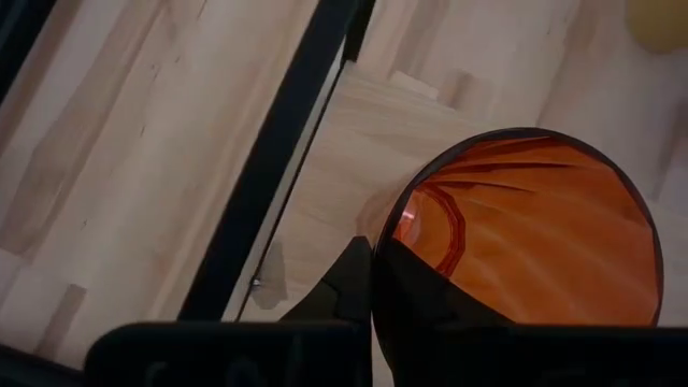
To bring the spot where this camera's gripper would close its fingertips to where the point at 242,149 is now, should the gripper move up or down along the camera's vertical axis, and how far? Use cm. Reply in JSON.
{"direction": "up", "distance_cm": 5.7}

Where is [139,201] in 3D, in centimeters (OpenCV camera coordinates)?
(-15.9, 0.3, 26.6)

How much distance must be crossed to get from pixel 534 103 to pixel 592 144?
0.070 metres

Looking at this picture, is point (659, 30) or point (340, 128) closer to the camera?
point (340, 128)

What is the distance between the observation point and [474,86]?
1.003ft

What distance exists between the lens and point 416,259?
0.283 feet

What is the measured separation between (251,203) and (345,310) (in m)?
0.056

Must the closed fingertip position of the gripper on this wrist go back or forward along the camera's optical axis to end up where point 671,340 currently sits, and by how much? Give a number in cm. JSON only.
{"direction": "back", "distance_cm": 7.5}

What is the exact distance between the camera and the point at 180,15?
0.271 metres

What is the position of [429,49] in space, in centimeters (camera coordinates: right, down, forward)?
(7.2, -12.7, 30.0)

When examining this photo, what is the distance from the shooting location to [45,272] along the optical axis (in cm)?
25.7

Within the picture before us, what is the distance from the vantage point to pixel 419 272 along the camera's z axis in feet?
0.258

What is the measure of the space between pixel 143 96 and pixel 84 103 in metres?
0.042

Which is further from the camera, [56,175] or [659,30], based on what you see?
[659,30]

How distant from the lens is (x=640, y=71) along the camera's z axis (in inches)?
13.04

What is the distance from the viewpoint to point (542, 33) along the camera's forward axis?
1.037ft

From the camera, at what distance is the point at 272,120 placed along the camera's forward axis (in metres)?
0.108

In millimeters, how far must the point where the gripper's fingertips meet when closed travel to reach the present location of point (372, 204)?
149

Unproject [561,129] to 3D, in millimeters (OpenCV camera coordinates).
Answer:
(198, -62, 317)

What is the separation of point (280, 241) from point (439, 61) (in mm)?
203

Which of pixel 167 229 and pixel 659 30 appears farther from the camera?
pixel 659 30

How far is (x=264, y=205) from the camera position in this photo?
0.106m

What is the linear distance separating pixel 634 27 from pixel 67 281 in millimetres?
543

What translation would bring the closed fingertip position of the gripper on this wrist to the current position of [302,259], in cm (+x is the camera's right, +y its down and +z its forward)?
(-4.2, 2.6, 14.2)

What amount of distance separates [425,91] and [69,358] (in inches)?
13.88
